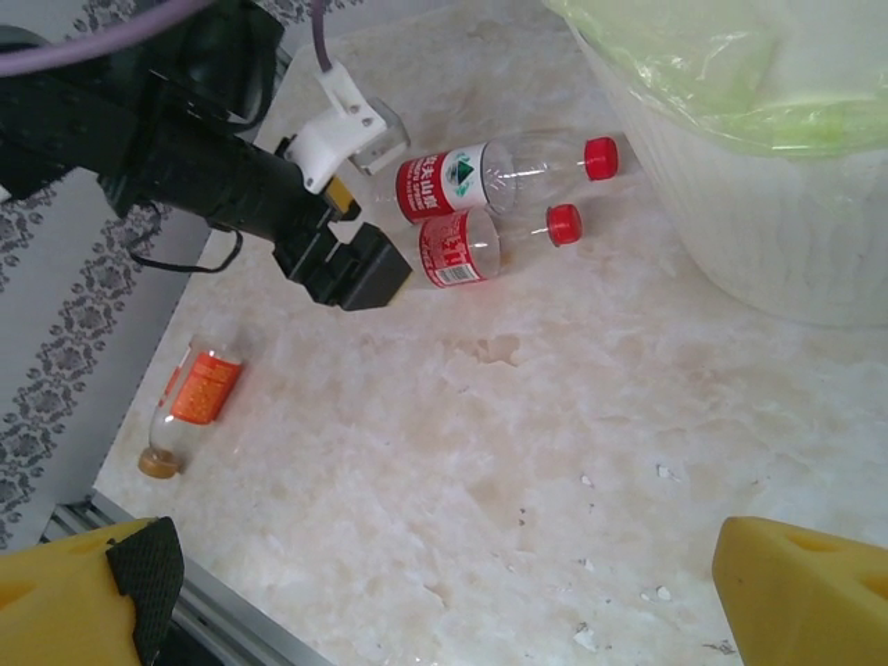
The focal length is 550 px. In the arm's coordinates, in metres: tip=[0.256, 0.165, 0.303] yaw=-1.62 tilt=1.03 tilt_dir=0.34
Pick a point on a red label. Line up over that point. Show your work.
Red label: pixel (446, 250)
Where the gripper would land: (707, 591)
Error right in the image: about -0.137 m
Error up in the image: about 0.253 m
Image right, in the arm's axes = (cos(yaw), sin(yaw)) = (cos(-1.62), sin(-1.62)) = (-0.049, -0.999)
Image up, in the arm's axes = (-sin(yaw), cos(yaw)) = (0.999, -0.049)
Move = error right * image right + error up * image up = -0.137 * (-0.049, -0.999) + 0.253 * (0.999, -0.049) = (0.259, 0.124) m
New position = tip + move = (0.256, 0.165) + (0.259, 0.124) = (0.515, 0.289) m
Distance to move = sqrt(0.259^2 + 0.124^2) = 0.287 m
Lined up to begin with (within 0.02 m)? 0.287 >= 0.02, so no
